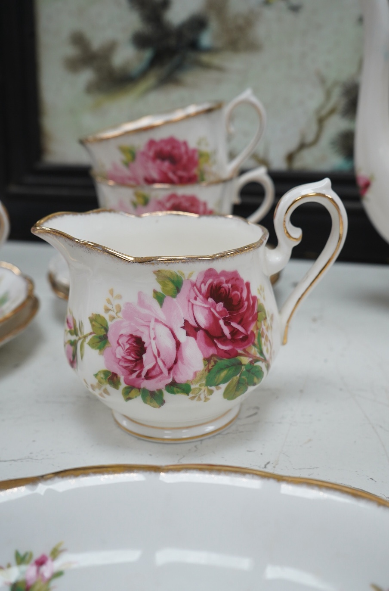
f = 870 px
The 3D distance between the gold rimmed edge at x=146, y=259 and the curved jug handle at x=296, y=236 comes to 2.8 inches.
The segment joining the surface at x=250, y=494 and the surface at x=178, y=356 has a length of 2.5 inches.
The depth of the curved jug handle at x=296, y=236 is 14.3 inches.
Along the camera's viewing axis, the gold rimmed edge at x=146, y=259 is 13.0 inches out.
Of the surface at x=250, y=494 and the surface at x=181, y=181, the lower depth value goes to the surface at x=250, y=494.
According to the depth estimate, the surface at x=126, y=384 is 13.5 inches from the camera.
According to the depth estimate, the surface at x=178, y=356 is 13.2 inches from the camera.
